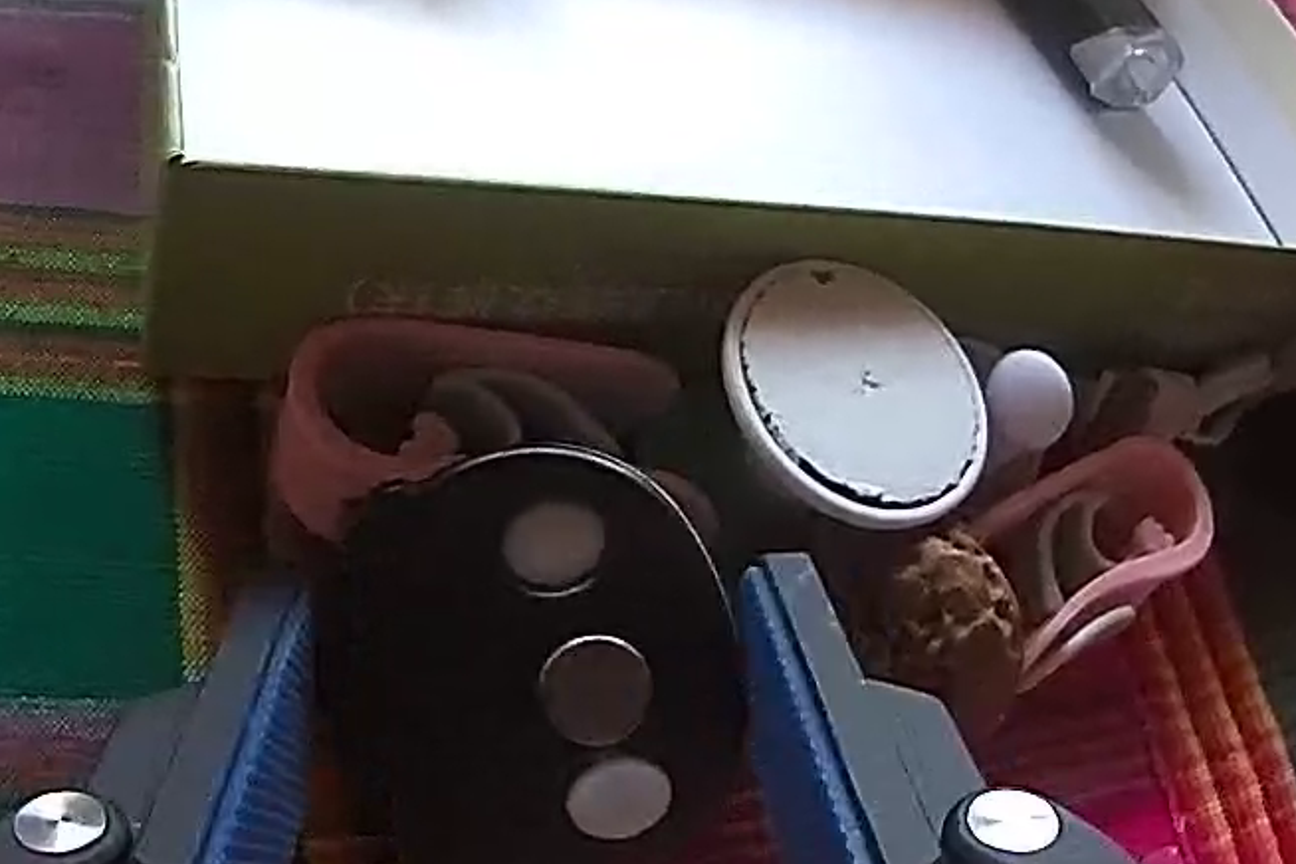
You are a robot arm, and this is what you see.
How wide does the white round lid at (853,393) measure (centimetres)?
Roughly 3.4 cm.
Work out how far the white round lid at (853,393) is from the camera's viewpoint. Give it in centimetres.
13.0 cm from the camera.
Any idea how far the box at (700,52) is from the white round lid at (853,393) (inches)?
3.8 in
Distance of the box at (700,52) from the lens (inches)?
Approximately 8.3 in.
